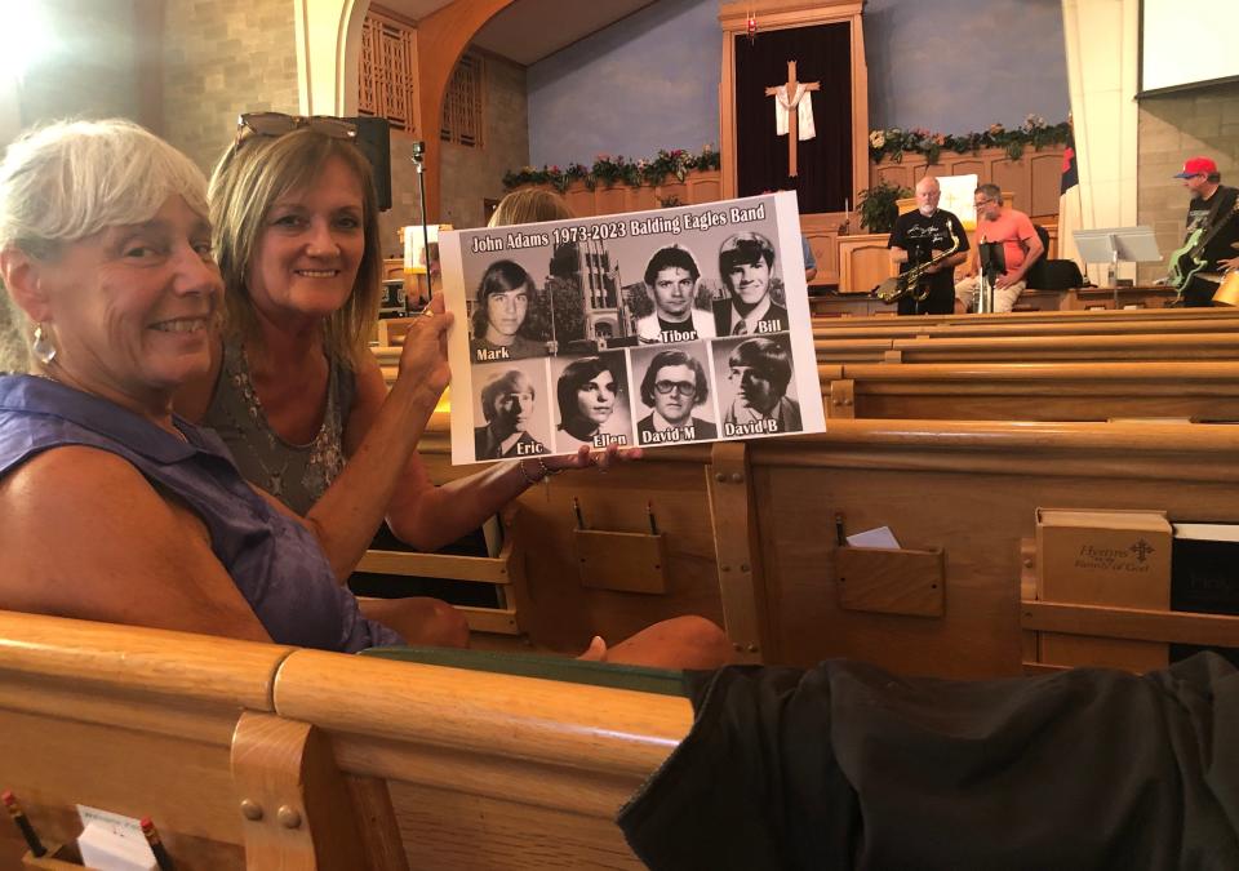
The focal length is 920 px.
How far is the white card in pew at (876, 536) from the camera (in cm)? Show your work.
Edge pixels: (845, 538), (896, 539)
Physical span ≈ 7.9 cm
Span in the image = √((896 - 845)² + (539 - 538)²) = 51 px
Depth = focal length · physical span / span in the image = 920 · 7.9 / 51 = 142.5 cm
